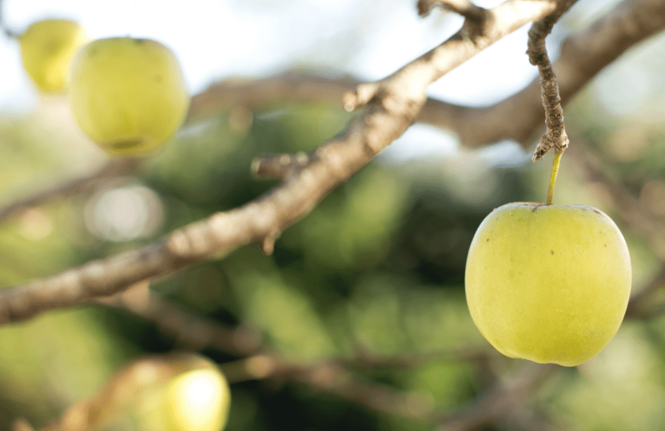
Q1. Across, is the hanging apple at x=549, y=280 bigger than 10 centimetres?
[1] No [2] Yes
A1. 1

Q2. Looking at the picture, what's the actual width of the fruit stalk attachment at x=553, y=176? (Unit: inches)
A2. 0.1 inches.

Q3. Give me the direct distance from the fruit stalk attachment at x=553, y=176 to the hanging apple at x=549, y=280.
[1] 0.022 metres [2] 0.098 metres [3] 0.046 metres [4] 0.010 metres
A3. 3

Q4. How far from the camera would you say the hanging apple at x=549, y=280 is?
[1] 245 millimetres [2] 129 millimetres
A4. 1

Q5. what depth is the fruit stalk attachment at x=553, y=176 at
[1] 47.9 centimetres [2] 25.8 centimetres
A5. 2

